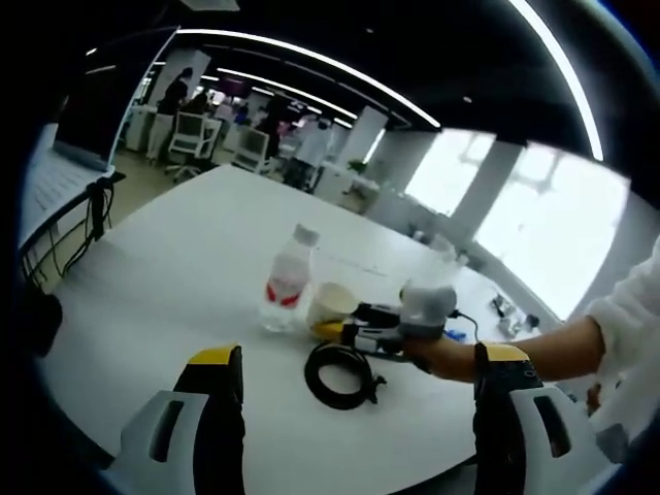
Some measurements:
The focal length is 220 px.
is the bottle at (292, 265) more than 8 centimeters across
no
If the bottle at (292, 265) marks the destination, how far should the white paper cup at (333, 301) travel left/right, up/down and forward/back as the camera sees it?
left 4.6 centimeters; up 5.7 centimeters; back 6.1 centimeters
